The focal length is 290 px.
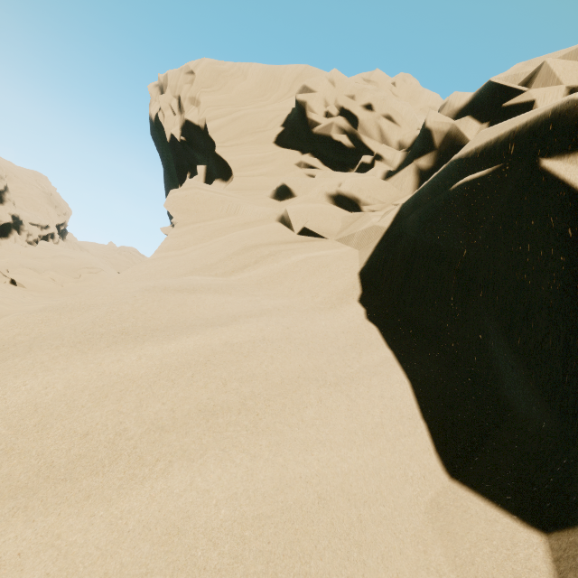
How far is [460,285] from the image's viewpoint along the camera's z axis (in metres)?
2.24

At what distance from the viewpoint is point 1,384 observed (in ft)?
4.42

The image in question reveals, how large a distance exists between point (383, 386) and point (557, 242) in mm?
1260

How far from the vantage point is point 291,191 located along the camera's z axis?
714cm

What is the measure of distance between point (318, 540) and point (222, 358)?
1030mm

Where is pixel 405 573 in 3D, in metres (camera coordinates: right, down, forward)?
(0.46, 1.13, 1.15)

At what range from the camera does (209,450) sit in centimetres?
128

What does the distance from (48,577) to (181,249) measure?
4261 millimetres

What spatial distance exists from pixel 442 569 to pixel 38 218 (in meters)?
71.8

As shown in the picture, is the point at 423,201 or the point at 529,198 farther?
the point at 423,201

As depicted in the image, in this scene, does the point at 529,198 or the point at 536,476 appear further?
the point at 529,198

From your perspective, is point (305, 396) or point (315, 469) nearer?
point (315, 469)

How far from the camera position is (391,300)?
9.09 ft

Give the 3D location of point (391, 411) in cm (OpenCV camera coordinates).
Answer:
(63, 75, 177)

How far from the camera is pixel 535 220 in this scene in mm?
1688

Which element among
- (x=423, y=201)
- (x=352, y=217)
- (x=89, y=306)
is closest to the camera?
(x=89, y=306)

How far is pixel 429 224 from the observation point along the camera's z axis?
2609mm

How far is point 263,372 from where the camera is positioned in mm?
1773

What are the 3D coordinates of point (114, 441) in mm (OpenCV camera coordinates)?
(-746, 649, 1233)

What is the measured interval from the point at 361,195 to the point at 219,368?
491cm

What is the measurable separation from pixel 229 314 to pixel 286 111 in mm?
15240

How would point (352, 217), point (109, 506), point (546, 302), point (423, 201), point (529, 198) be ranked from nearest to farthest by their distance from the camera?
point (109, 506), point (546, 302), point (529, 198), point (423, 201), point (352, 217)

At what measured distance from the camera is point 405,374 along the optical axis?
202 cm
